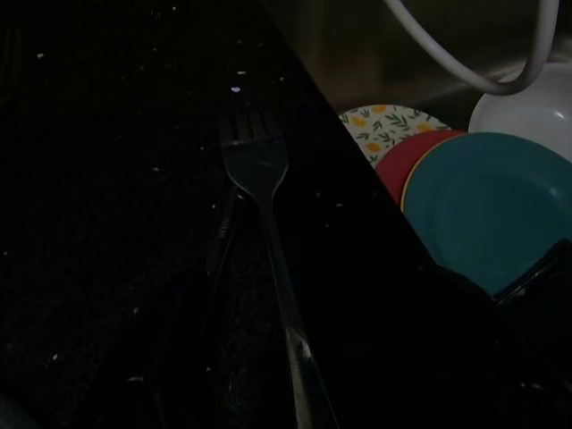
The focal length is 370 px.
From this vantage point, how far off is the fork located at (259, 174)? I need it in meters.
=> Close to 0.153 m.
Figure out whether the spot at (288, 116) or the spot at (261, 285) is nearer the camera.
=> The spot at (261, 285), it seems.
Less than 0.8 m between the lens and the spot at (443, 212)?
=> Yes.
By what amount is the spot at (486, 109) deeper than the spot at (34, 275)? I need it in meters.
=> Something like 0.293 m.
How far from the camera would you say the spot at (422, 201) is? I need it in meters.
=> Estimated at 0.357 m.
